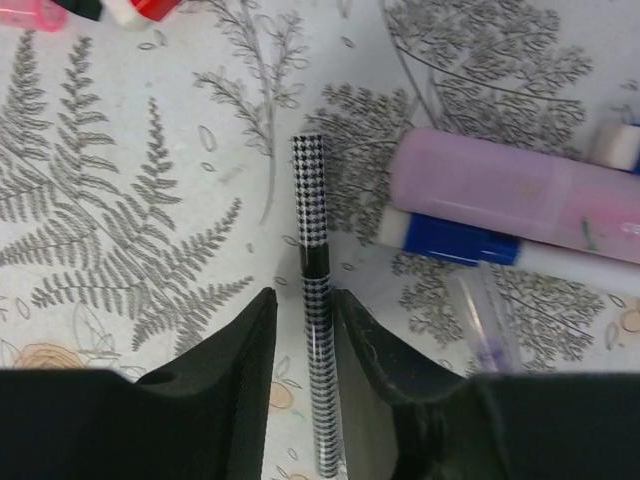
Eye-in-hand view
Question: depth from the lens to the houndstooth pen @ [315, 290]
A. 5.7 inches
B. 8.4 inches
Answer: A.

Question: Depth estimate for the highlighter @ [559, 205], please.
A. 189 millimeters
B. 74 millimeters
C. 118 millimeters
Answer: C.

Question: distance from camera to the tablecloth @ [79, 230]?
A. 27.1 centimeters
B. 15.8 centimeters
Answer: B.

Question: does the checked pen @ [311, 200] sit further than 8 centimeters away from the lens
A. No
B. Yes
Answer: B.

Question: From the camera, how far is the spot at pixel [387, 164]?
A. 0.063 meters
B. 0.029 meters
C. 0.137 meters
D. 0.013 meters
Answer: C.

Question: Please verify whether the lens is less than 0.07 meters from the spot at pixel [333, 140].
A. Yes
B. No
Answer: B.

